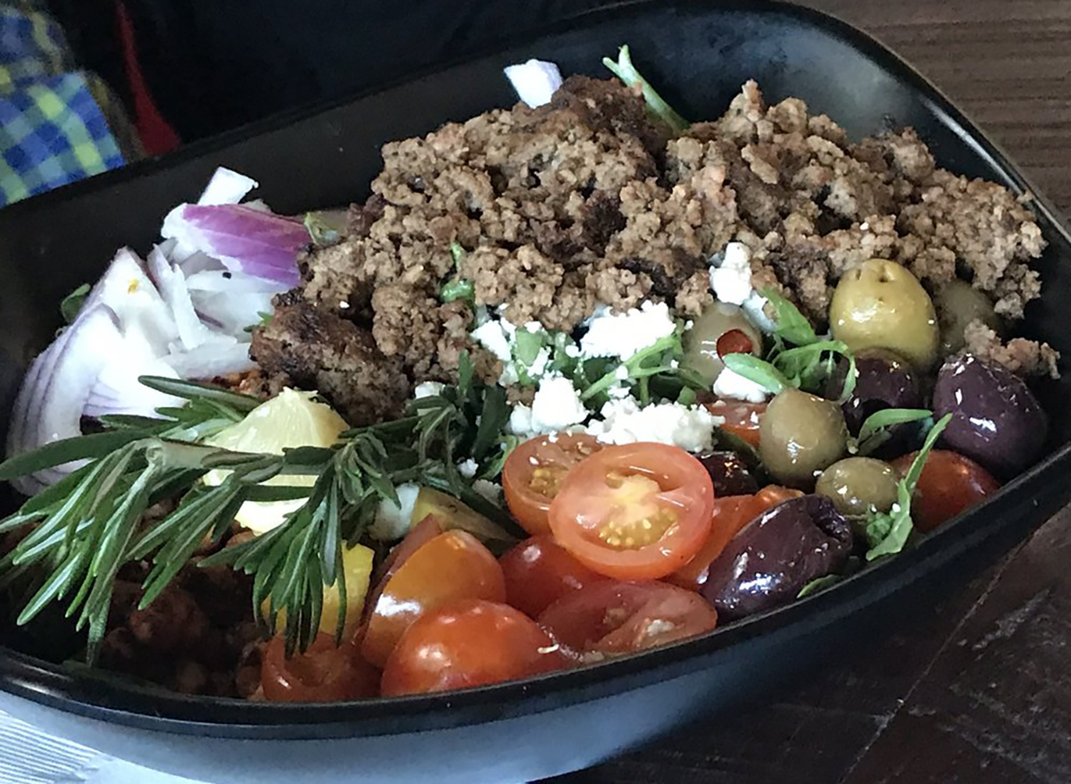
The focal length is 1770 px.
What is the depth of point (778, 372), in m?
0.326
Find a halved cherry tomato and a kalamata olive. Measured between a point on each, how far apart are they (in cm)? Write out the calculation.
Halved cherry tomato: pixel (468, 649), depth ≈ 27.4 cm
Kalamata olive: pixel (777, 556), depth ≈ 28.3 cm
Difference in the image plane ≈ 5.1 cm
Depth difference = 28.3 - 27.4 = 0.9 cm
Straight-line distance = √(difference in the image plane² + depth difference²) = √(5.1² + 0.9²) = 5.2 cm
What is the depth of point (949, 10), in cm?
43.8
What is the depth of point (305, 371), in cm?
33.1
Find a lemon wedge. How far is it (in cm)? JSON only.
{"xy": [273, 439], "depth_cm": 31.3}
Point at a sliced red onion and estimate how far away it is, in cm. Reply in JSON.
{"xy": [241, 239], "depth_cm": 36.4}
